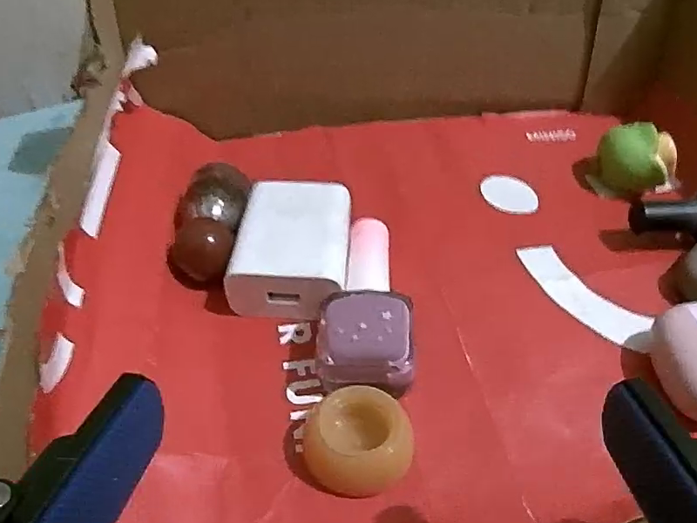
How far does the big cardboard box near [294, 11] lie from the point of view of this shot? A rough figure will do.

27 centimetres

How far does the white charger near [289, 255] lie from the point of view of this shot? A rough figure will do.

20 centimetres

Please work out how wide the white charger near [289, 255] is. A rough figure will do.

4 centimetres

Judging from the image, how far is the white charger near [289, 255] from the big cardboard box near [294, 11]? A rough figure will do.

14 centimetres

